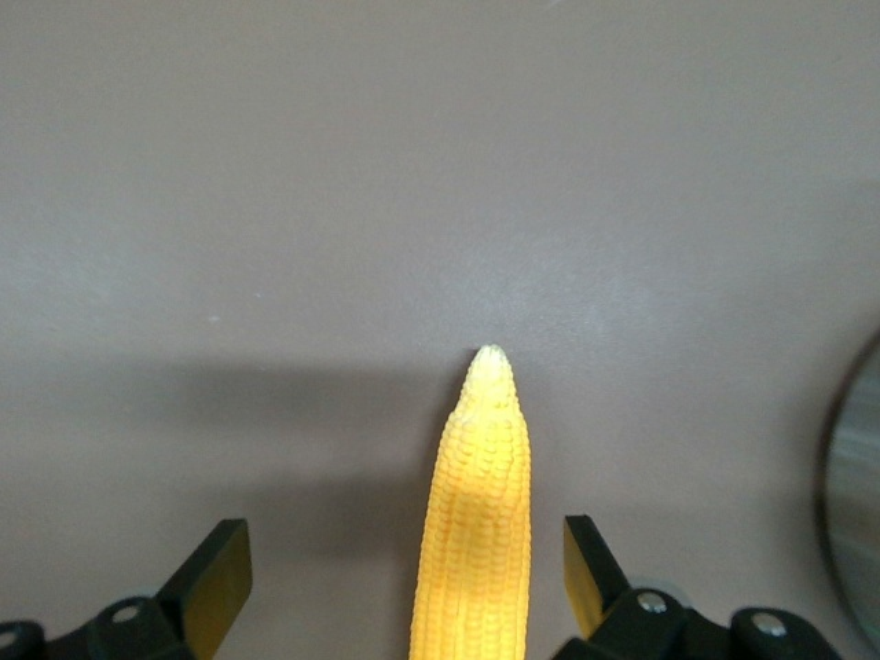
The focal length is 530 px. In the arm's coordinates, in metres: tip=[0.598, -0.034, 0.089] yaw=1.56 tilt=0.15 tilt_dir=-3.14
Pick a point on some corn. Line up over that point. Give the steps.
Corn: pixel (472, 590)
Where the gripper would land: (419, 466)
Offset right in the image: about 0.021 m
Offset up in the image: about -0.040 m
Image right, in the arm's axes = (cos(yaw), sin(yaw)) = (cos(1.56), sin(1.56)) = (0.011, 1.000)
Image up, in the arm's axes = (-sin(yaw), cos(yaw)) = (-1.000, 0.011)
Move = offset right * image right + offset up * image up = 0.021 * (0.011, 1.000) + (-0.040) * (-1.000, 0.011) = (0.040, 0.021) m
New position = tip + move = (0.598, -0.034) + (0.040, 0.021) = (0.638, -0.013) m
Distance to move = sqrt(0.040^2 + 0.021^2) = 0.045 m
Lined up before moving (within 0.02 m)? 0.045 >= 0.02, so no
